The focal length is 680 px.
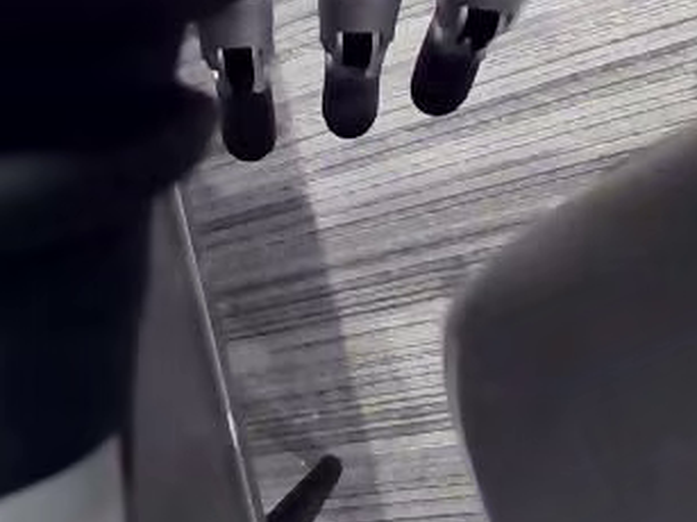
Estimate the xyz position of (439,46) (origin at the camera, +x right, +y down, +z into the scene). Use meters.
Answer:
(0.020, -0.049, 0.162)

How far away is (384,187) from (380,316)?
12.2 cm

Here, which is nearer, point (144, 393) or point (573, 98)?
point (144, 393)

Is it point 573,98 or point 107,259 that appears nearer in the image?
point 107,259

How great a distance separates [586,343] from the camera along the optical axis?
0.098 meters

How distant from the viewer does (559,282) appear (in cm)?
10.0

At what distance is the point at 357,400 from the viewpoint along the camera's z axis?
66.8cm

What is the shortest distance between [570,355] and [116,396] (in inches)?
2.45

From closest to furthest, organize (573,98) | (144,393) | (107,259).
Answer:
(107,259), (144,393), (573,98)

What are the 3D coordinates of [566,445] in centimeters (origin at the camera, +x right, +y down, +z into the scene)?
(3.6, 3.1, 12.1)

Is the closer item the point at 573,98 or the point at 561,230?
the point at 561,230

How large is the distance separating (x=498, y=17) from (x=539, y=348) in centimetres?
7.8

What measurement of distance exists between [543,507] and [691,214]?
71 mm

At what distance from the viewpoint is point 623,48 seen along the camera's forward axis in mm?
578

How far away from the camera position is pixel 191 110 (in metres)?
0.064

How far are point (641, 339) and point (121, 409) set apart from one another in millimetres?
66

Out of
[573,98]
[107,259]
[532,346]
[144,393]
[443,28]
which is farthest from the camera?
[573,98]

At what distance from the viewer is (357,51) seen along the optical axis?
6.53 inches

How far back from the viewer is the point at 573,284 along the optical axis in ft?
0.323

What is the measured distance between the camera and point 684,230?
9.2 cm

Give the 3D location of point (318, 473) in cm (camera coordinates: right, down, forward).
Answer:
(-2.9, 20.1, 64.9)

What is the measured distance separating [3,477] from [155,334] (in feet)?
1.096

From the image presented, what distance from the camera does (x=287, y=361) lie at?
0.689 m
